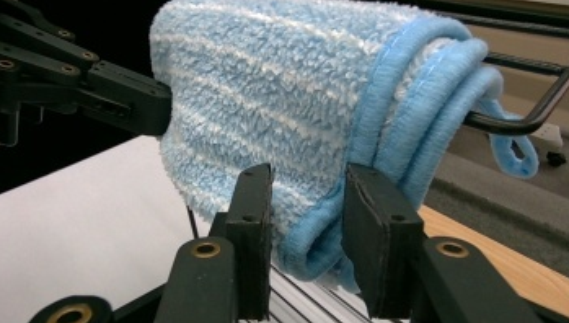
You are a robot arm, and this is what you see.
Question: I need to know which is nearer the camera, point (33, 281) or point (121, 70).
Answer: Point (121, 70)

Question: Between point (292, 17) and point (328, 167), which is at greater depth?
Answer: Point (292, 17)

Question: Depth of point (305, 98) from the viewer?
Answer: 128 millimeters

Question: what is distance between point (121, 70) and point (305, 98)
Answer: 101 millimeters

